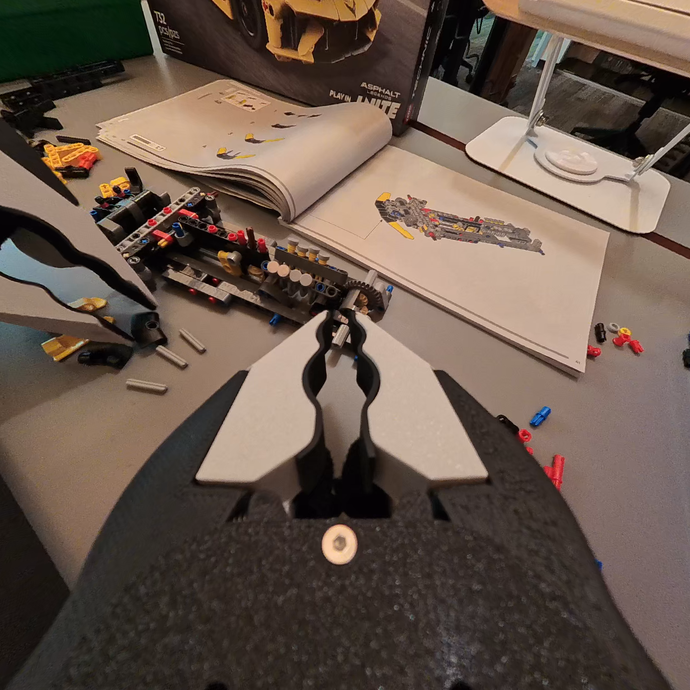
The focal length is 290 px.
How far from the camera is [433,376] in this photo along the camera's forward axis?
0.305ft

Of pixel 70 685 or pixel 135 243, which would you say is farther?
pixel 135 243

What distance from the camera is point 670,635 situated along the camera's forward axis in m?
0.138

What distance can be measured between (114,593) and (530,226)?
0.368 meters

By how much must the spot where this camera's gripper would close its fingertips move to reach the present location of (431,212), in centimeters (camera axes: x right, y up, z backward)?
(8.7, 11.7, -13.7)

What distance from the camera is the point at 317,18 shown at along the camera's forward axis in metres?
0.318

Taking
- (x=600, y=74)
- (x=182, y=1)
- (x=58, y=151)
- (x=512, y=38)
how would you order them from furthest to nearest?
(x=600, y=74) → (x=512, y=38) → (x=182, y=1) → (x=58, y=151)

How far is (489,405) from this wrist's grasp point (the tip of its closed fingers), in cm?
11.8

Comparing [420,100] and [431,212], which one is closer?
[431,212]

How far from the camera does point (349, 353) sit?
203 mm

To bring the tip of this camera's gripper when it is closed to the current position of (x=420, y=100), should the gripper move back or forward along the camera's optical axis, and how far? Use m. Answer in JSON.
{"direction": "forward", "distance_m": 0.218}

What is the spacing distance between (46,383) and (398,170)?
35.3cm

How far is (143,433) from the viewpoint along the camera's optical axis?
163 mm

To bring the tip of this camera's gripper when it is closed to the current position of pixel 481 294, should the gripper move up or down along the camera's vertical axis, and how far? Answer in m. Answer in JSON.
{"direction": "up", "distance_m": 0.026}

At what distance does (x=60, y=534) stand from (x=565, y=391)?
0.301 meters

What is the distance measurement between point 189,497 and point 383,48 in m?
0.438

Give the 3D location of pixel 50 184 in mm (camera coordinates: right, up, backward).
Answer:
(-153, 83, -150)

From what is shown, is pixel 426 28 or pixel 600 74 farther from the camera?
pixel 600 74

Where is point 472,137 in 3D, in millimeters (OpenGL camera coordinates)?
(170, 277, -387)

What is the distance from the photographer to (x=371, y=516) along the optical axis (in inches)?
6.02

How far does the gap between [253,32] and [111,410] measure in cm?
46.3

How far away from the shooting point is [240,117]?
1.158ft

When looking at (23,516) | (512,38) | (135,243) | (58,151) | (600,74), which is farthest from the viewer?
(600,74)

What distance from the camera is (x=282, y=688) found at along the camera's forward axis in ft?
0.119

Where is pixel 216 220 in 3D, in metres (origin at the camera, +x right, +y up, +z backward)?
(-0.109, 0.106, -0.246)

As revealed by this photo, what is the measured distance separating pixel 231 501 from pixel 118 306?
0.683 ft

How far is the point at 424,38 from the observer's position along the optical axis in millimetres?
298
